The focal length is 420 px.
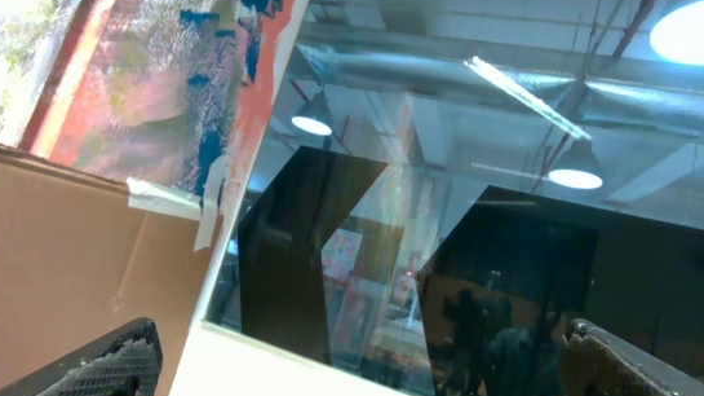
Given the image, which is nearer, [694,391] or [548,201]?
[694,391]

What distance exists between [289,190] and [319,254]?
150 millimetres

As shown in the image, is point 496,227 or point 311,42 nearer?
point 496,227

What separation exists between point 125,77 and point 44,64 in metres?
0.112

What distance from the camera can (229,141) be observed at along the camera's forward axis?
2.784 feet

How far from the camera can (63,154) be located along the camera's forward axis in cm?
54.2

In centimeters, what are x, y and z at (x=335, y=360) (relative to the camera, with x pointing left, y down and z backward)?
(3.2, 31.6, -82.0)

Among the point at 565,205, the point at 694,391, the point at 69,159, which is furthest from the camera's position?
the point at 565,205

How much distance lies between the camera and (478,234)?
2.585ft

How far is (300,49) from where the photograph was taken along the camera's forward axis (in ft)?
3.081

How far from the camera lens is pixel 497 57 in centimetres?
82.5

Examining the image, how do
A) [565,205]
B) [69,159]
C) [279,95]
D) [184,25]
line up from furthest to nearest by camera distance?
1. [279,95]
2. [565,205]
3. [184,25]
4. [69,159]

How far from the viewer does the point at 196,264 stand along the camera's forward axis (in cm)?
83.3

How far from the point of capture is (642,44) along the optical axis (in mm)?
764

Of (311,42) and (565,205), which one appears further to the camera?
(311,42)

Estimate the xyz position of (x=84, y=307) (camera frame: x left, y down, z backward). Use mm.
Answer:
(388, 158, -610)

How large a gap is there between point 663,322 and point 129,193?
892mm

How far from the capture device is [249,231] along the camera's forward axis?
2.973 feet

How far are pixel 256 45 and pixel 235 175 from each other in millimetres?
270

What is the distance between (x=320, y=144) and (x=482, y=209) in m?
0.355

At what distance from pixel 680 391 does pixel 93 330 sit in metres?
0.744

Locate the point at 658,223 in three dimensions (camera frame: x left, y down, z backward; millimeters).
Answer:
(-533, 44, -716)

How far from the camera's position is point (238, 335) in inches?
33.99
